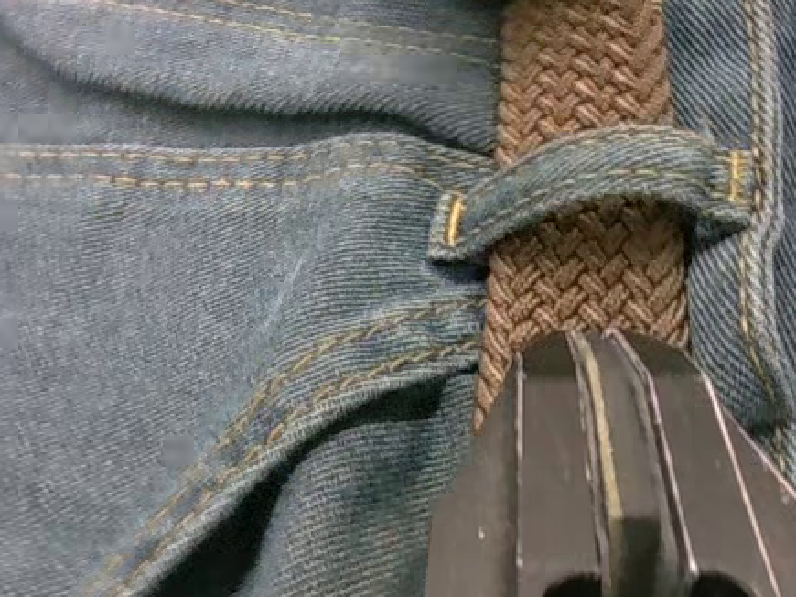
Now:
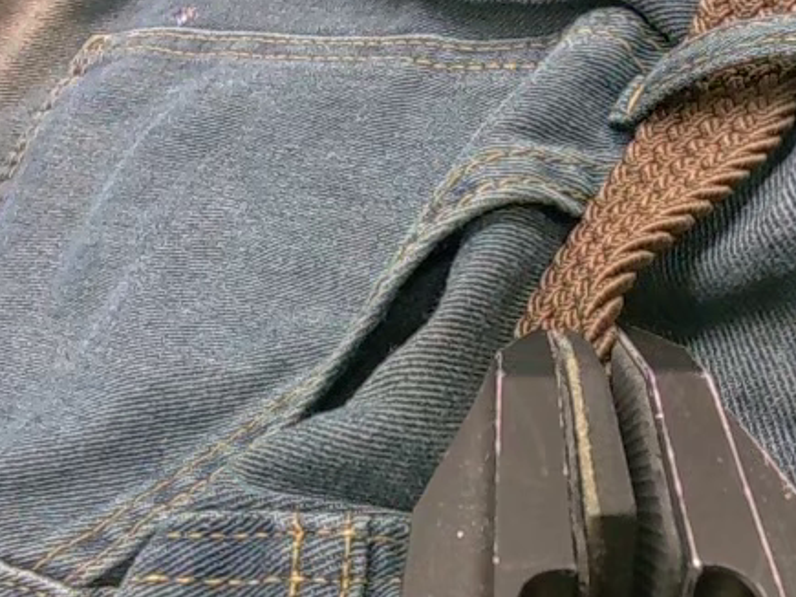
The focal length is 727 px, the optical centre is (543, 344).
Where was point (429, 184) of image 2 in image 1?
[155, 344]
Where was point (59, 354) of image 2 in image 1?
out of view
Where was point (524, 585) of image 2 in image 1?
on the gripper
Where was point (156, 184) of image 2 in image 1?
out of view
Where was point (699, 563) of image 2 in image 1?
on the gripper
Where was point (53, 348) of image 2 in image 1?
out of view
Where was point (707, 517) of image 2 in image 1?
on the gripper
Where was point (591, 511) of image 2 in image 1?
on the gripper
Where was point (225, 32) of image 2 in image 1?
out of view
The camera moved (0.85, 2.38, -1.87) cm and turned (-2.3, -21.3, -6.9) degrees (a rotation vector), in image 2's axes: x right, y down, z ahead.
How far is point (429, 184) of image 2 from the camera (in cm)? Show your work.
Same point in image 1: (155, 344)
Lens distortion: small
Without the rotation = (155, 344) rotated by (2.3, 21.3, 6.9) degrees = (460, 290)
Disparity in y = 290 − 184 = 106 px
Pixels from centre = 290 − 344 = -54 px
Depth = (focal length × move down − pixels from centre × move ahead) / disparity = (727 × 2.38 − (-54) × (-1.87)) / 106 = (1730.26 − 100.98) / 106 = 1629.28 / 106 = 15.4 cm
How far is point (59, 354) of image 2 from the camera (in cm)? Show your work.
Same point in image 1: out of view, so can't triangulate
Estimated depth ≈ 16.0 cm
